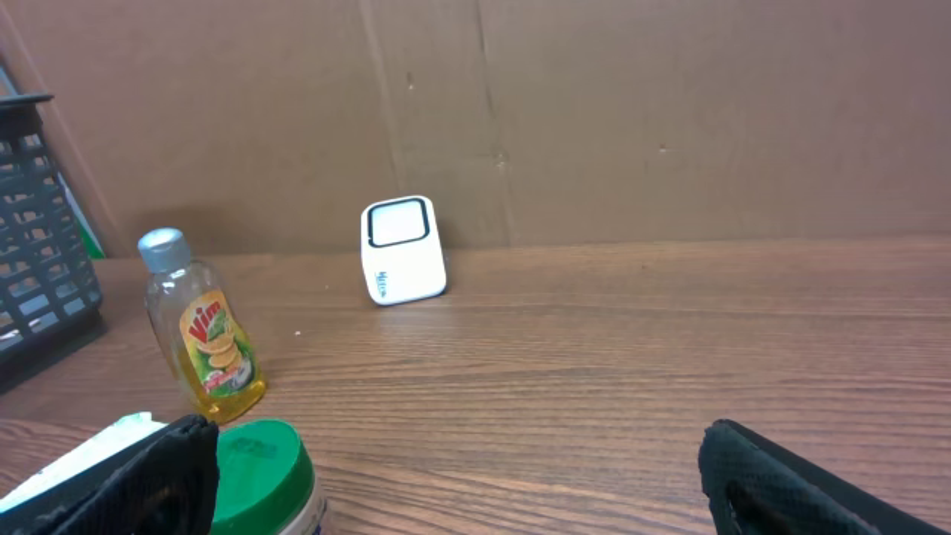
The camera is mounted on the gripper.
<question>If the photo is rotated 90 degrees clockwise, which ends up farther right: the green-lidded jar near (272, 504) or the bottle near (202, 339)?
a) the green-lidded jar
b) the bottle</question>
<answer>b) the bottle</answer>
<question>Does a leftward nudge carry the green-lidded jar near (272, 504) away from the centre or toward the centre of the image?
a) away from the centre
b) toward the centre</question>
<answer>a) away from the centre</answer>
